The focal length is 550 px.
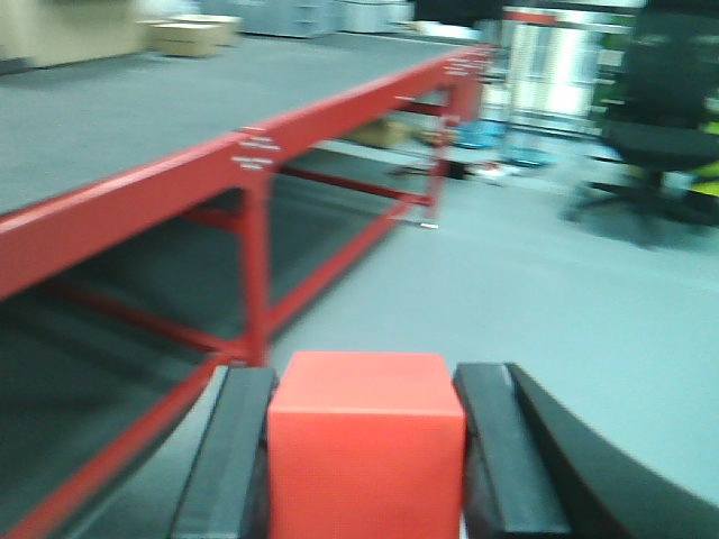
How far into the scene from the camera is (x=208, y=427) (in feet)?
0.313

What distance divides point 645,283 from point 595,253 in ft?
0.853

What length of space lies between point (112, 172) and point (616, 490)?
3.259 ft

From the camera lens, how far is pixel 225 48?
2.187 meters

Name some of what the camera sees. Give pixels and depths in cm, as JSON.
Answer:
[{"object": "magnetic block", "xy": [365, 450], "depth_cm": 9.9}]

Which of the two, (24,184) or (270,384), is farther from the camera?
(24,184)

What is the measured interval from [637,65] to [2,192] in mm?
2899

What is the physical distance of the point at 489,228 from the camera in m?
2.574

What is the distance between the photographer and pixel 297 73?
1.791m

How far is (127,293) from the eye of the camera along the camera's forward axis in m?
1.988

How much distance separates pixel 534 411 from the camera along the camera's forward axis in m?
0.095

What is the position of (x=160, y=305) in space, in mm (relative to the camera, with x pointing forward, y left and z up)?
(1924, 693, -198)

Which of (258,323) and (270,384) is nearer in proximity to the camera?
(270,384)

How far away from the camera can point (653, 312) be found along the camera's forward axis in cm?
199.7

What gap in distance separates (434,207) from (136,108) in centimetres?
157.5

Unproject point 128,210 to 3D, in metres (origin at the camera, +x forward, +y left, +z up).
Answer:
(0.922, 0.384, 0.064)

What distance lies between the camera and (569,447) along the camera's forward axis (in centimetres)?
8.3

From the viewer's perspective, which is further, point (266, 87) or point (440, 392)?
point (266, 87)
